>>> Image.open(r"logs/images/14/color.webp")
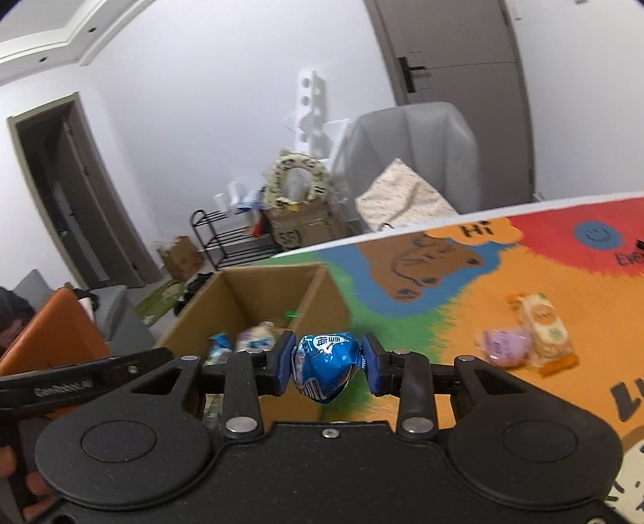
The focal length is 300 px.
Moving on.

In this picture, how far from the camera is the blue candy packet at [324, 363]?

Depth: 0.12 meters.

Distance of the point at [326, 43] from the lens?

1.47 meters.

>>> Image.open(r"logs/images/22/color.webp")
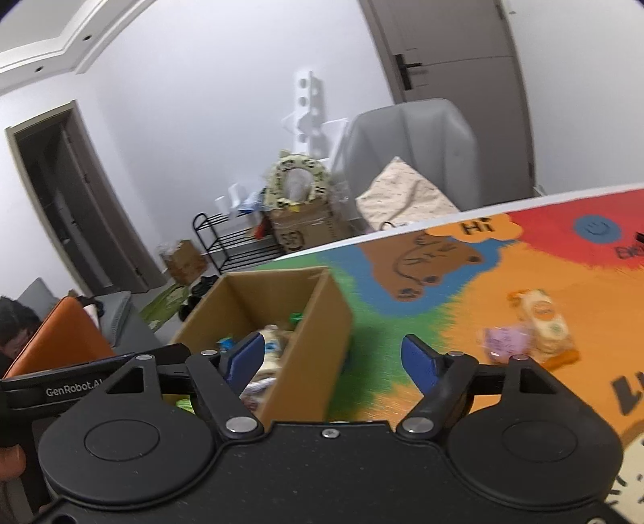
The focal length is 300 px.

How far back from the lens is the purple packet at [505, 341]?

About 0.25 meters.

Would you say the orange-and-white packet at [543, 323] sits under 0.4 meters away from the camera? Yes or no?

Yes.

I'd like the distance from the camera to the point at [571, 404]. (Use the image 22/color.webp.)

Estimated at 0.05 meters.

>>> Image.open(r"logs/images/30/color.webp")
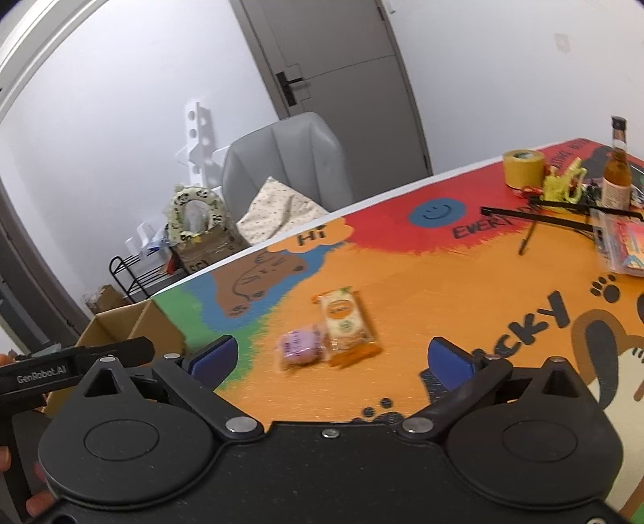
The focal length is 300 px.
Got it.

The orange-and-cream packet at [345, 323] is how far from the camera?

It's roughly 0.31 meters from the lens.

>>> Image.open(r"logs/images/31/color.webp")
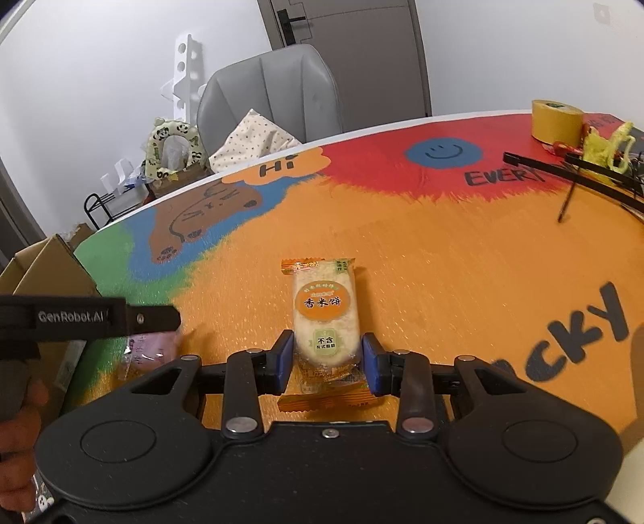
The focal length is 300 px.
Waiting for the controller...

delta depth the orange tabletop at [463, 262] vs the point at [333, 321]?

The orange tabletop at [463, 262] is 0.06 meters farther back.

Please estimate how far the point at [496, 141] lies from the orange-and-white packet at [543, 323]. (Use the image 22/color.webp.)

Around 1.85 meters.

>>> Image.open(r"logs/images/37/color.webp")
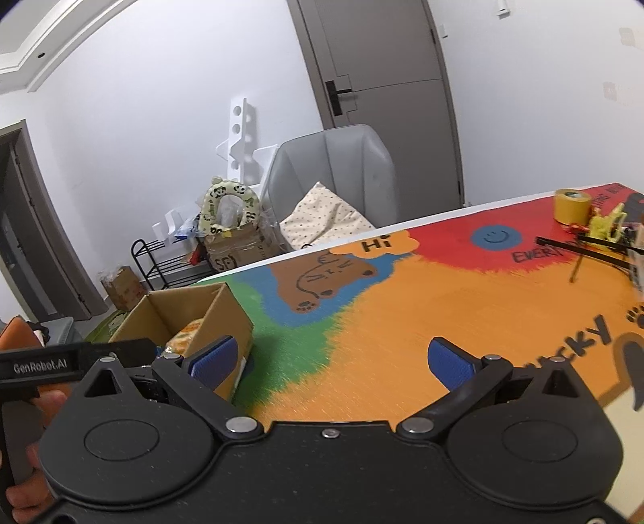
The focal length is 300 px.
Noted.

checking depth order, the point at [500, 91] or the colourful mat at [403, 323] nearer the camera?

The closer one is the colourful mat at [403, 323].

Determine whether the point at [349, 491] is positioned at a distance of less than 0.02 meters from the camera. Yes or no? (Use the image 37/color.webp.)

No.

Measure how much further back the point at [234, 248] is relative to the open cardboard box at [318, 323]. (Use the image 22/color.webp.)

2.14 meters behind.

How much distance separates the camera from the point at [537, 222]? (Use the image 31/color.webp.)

Its depth is about 0.21 meters.

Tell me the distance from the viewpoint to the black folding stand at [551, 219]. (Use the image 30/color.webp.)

I'd estimate 0.33 meters.

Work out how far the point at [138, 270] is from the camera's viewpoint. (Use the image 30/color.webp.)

It's 2.14 meters away.

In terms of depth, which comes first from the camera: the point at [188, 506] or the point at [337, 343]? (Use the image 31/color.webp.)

Pretty sure it's the point at [188, 506].

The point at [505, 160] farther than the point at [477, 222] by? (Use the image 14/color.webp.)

Around 1.19 meters deeper.

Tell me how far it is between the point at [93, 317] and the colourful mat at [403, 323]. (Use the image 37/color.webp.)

Close to 3.13 meters.

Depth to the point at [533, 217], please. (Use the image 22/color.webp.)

0.43 meters from the camera.

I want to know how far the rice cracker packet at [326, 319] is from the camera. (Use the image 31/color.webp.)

The depth is 0.14 meters.

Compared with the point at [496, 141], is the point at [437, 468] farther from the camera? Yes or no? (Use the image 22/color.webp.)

No.

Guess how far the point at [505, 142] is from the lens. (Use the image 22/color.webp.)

It's 1.61 meters away.

